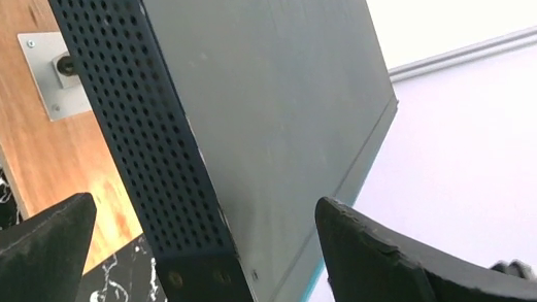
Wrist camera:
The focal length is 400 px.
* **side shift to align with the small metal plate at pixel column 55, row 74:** Left 18 cm.
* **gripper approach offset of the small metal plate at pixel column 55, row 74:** 29 cm.
